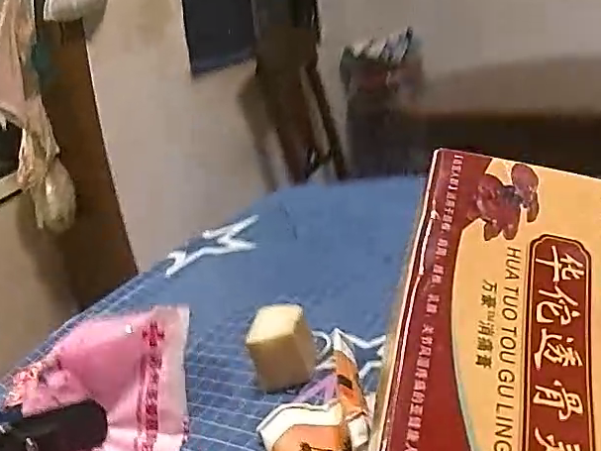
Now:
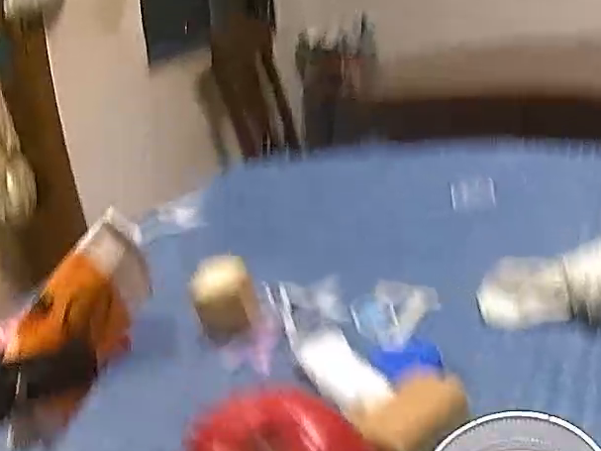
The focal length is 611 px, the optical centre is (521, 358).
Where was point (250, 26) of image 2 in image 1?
[294, 36]
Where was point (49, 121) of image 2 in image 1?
[89, 129]
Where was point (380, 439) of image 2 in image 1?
out of view
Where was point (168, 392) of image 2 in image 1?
[223, 444]
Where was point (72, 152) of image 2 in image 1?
[114, 161]
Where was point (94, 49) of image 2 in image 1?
[136, 57]
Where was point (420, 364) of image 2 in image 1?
hidden
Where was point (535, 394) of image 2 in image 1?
out of view
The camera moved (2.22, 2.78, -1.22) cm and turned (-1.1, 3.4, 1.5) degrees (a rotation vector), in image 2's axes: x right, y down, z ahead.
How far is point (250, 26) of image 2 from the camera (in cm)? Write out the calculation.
In image 1: (294, 36)
Lens distortion: too large to triangulate
Depth by eye ≈ 162.0 cm
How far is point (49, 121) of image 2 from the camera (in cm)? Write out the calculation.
In image 1: (89, 129)
Lens distortion: too large to triangulate
Depth by eye ≈ 106.4 cm
